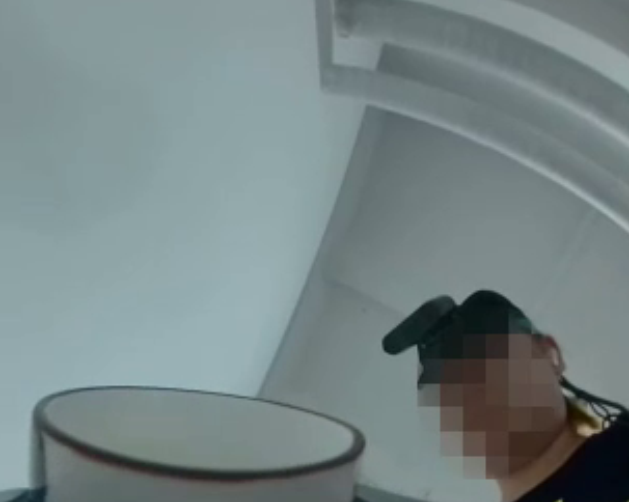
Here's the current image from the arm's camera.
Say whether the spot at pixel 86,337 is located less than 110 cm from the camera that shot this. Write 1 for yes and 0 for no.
1
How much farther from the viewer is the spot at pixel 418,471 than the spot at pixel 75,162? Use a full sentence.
Relative to the camera, the spot at pixel 418,471 is deeper than the spot at pixel 75,162 by 209.3 cm.
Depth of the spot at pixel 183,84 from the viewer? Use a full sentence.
Measured from the camera, the spot at pixel 183,84 is 49.9 cm away.
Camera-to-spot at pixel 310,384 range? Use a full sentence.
The distance between the lens and the spot at pixel 310,384 is 280.7 cm.
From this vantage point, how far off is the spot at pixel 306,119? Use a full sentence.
The picture puts the spot at pixel 306,119 at a depth of 96.8 cm.
